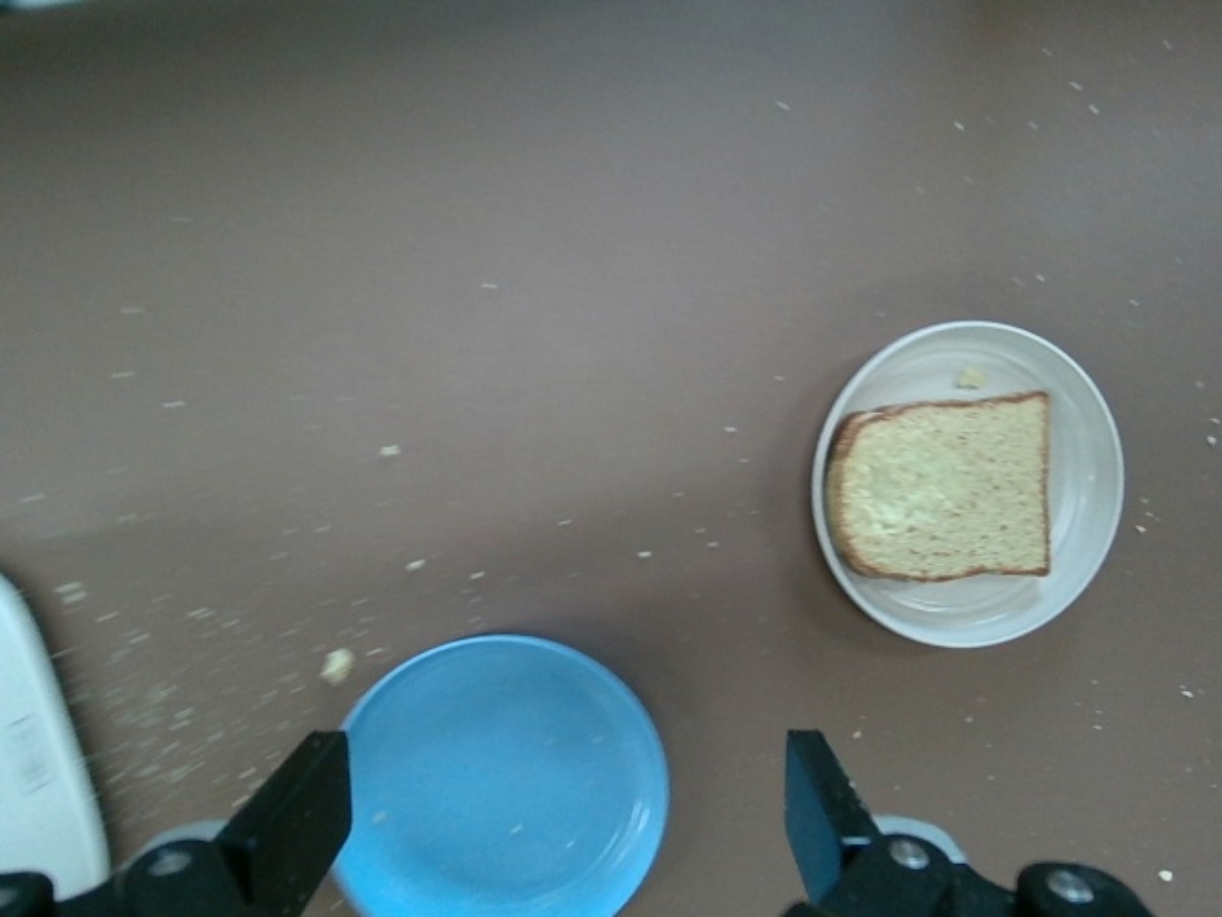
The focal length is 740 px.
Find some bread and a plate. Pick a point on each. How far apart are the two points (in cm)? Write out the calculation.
Bread: pixel (936, 482), depth ≈ 44.6 cm
Plate: pixel (978, 610), depth ≈ 46.1 cm
Gap in the image plane ≈ 8.7 cm
Depth gap = 46.1 - 44.6 = 1.5 cm
Straight-line distance = sqrt(gap in the image plane^2 + depth gap^2) = sqrt(8.7^2 + 1.5^2) = 8.8 cm
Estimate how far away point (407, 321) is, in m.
0.432
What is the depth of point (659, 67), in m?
0.439
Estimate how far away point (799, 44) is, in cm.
44.6
